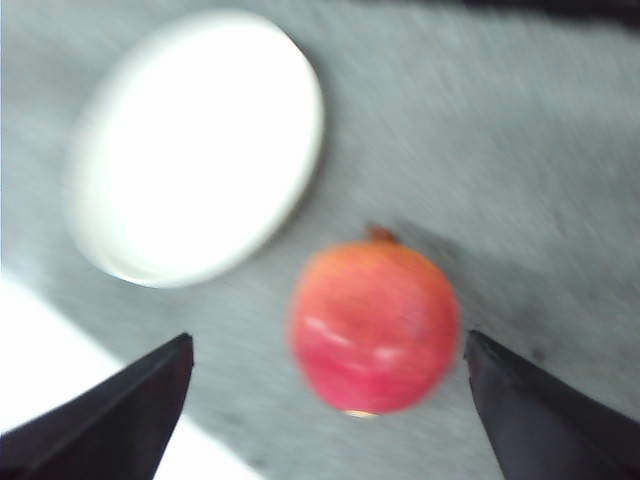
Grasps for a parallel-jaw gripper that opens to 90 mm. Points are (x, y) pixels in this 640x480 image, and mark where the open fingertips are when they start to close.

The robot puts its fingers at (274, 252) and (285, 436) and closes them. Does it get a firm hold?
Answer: No

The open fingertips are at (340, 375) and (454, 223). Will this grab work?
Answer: No

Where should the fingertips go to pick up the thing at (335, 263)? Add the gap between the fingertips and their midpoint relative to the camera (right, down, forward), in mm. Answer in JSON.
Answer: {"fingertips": [[351, 430], [400, 234]], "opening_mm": 90, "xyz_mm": [22, 41, 205]}

